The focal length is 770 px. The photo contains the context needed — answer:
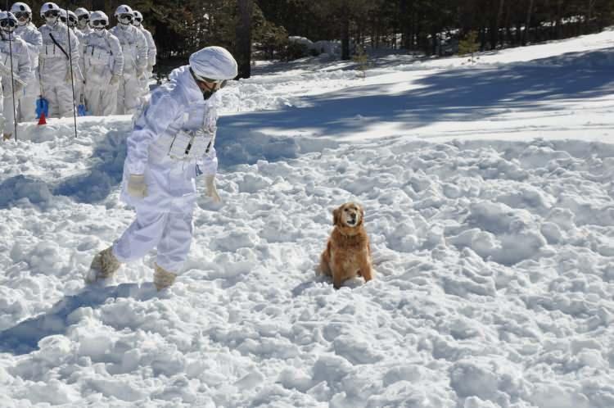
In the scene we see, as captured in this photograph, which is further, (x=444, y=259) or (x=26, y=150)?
(x=26, y=150)

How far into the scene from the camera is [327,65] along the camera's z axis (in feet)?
98.0

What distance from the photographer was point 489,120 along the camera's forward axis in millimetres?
9820

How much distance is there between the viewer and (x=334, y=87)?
654 inches

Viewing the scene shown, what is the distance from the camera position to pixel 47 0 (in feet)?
96.8

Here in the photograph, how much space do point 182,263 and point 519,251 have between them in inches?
107

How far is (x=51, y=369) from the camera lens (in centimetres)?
475

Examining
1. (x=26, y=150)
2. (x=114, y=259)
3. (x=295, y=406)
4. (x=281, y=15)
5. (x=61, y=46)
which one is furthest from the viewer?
(x=281, y=15)

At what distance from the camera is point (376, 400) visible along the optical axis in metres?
4.21

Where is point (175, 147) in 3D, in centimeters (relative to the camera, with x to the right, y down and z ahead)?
(-95, -41, 557)

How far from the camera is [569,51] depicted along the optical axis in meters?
18.9

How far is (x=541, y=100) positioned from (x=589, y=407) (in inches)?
314

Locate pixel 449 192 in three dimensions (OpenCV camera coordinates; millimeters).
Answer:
(1383, -116, 7469)

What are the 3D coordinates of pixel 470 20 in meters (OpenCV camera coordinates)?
(6.73, -7.57, 31.61)

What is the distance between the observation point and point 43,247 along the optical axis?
6.66 meters

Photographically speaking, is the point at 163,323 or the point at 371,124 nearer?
the point at 163,323

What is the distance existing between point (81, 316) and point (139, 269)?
1.02m

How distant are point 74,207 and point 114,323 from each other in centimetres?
314

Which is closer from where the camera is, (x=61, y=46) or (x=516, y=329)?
(x=516, y=329)

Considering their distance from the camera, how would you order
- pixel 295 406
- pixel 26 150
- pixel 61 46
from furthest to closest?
pixel 61 46 > pixel 26 150 > pixel 295 406

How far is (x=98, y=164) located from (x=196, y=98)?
4.22 metres

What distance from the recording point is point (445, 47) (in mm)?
36406

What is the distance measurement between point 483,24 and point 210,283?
30630 millimetres
